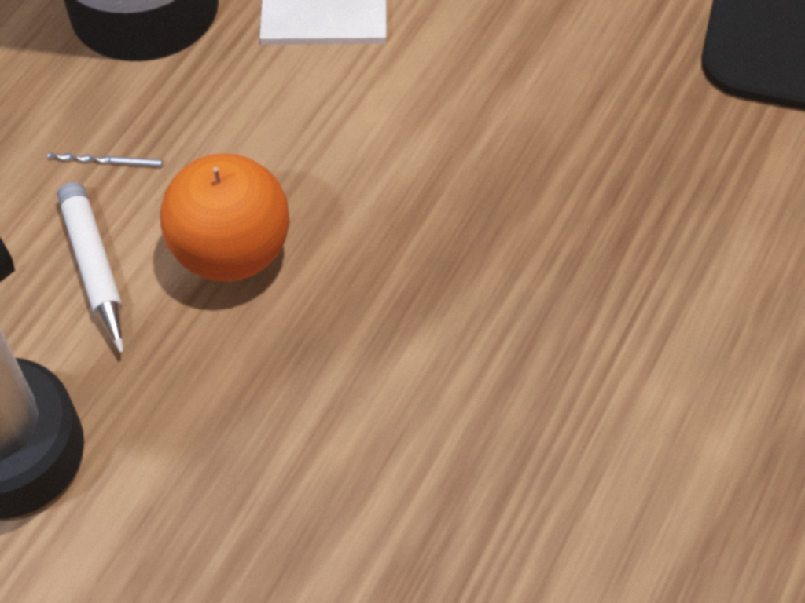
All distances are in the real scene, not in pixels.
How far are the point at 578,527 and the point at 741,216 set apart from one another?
0.202 m

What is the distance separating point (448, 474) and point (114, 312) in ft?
0.610

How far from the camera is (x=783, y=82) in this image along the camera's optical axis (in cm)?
78.3

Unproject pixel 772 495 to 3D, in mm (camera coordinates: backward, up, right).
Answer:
(-663, -91, 174)

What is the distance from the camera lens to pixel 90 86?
0.798m

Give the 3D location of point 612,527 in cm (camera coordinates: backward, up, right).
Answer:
(-65.5, -10.5, 9.8)

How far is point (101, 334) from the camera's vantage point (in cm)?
71.2

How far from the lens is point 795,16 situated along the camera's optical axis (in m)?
0.809

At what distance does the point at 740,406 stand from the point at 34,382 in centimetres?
33.8

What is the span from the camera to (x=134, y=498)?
2.179 ft

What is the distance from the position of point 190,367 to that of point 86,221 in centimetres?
9.9

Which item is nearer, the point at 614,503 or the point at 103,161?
the point at 614,503

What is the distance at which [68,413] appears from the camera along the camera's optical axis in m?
0.651

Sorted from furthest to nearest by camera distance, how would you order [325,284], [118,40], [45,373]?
[118,40] > [325,284] > [45,373]

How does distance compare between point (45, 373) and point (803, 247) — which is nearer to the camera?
point (45, 373)

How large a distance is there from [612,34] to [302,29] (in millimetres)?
179

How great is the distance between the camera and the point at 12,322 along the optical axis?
716 mm

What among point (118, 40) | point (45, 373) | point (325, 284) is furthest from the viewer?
point (118, 40)

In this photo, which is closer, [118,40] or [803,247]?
[803,247]

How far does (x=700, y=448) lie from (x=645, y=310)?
0.080 meters

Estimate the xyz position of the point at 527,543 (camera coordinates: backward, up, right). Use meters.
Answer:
(-0.651, -0.112, 0.058)

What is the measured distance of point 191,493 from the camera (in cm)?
66.5

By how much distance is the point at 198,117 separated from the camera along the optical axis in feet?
2.579
